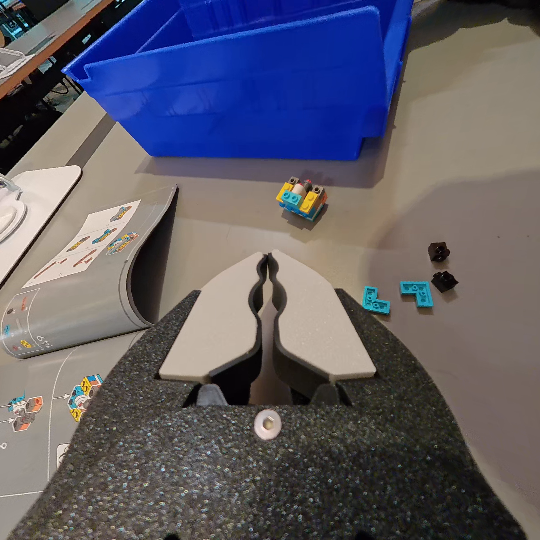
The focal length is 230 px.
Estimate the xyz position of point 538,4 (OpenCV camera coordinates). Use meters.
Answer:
(0.287, -0.283, 0.242)

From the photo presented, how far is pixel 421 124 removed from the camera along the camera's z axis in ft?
0.694

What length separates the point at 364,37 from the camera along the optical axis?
0.131 m

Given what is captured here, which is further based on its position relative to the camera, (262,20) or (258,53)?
(262,20)

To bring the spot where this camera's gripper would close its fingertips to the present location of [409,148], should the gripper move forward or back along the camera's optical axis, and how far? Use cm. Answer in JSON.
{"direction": "forward", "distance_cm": 5.8}

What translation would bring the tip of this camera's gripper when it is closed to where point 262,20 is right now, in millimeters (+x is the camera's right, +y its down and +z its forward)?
(-8, -314, 149)

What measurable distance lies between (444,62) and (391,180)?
0.177 m

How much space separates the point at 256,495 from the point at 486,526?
0.040 m

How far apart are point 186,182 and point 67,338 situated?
186 mm

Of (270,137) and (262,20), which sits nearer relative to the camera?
(270,137)

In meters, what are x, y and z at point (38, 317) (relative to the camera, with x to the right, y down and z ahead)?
(-0.178, 0.037, 0.175)

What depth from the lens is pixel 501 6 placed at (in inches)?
10.35

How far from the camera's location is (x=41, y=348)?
18.1 cm

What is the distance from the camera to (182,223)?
231 mm

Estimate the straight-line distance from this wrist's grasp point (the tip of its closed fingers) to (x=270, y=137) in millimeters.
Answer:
137

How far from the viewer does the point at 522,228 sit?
148 millimetres

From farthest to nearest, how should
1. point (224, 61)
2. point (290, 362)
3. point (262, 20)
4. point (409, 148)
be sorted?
point (262, 20) > point (409, 148) > point (224, 61) > point (290, 362)

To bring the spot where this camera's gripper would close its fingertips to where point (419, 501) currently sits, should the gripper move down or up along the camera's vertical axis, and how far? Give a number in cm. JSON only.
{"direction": "down", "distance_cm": 5.0}

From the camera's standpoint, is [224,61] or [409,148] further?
[409,148]

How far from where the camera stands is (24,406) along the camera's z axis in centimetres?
15.3

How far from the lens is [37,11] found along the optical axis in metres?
1.806

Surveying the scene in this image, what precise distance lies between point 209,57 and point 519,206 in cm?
24.2

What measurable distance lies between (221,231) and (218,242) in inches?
0.46

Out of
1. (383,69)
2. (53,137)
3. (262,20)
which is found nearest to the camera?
(383,69)

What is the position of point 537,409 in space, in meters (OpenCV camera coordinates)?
(0.129, 0.067, 0.109)

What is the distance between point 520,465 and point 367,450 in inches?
4.76

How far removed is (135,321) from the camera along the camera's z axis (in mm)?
165
